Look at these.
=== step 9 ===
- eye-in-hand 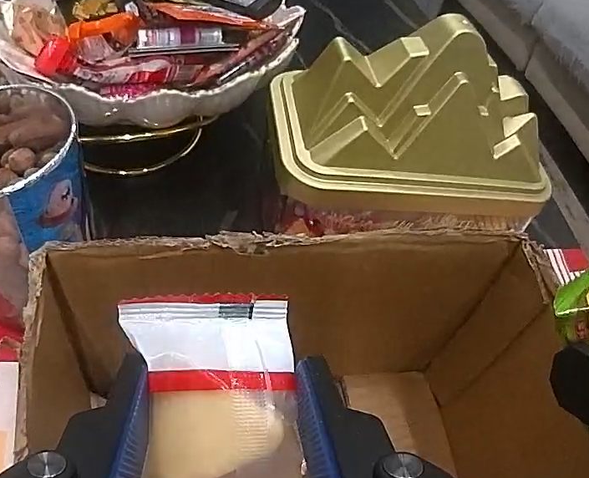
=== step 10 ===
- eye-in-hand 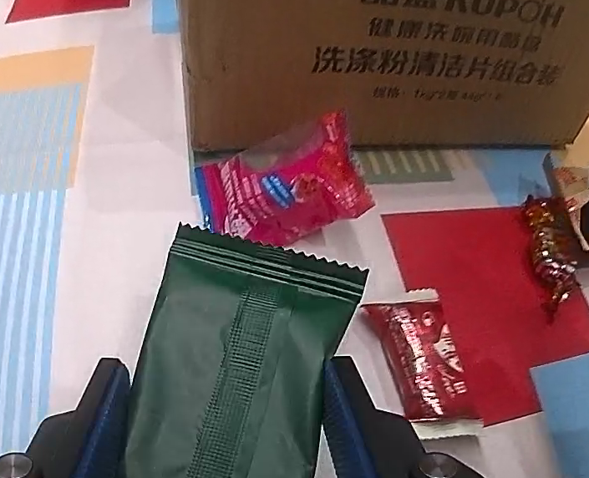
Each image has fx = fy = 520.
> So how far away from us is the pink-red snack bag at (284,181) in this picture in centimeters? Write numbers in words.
twenty centimetres
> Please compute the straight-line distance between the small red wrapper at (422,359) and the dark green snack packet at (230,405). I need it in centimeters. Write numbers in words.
nine centimetres
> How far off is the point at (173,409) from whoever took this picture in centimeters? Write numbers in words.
eleven centimetres
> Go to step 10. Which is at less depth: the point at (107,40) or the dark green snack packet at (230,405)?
the dark green snack packet at (230,405)
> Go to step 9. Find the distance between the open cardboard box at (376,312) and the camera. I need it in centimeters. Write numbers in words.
twenty-seven centimetres
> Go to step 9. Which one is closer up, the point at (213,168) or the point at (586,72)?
the point at (213,168)
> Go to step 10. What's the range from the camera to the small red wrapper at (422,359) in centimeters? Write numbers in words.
eighteen centimetres
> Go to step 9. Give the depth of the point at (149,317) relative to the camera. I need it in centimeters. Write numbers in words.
twelve centimetres
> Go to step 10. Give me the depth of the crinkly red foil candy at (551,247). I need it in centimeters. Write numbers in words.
twenty-two centimetres
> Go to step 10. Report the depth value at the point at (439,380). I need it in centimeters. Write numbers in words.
seventeen centimetres
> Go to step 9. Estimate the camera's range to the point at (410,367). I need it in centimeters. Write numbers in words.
thirty-three centimetres
